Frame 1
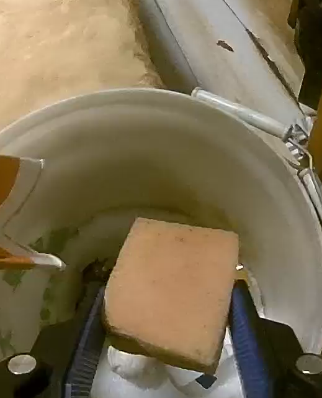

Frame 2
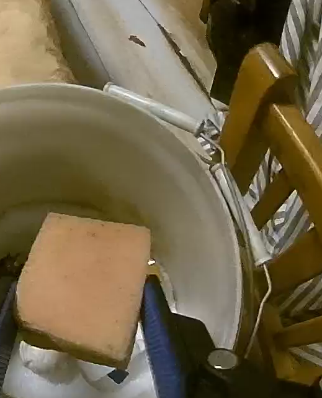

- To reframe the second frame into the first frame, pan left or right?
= left
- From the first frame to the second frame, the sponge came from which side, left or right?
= right
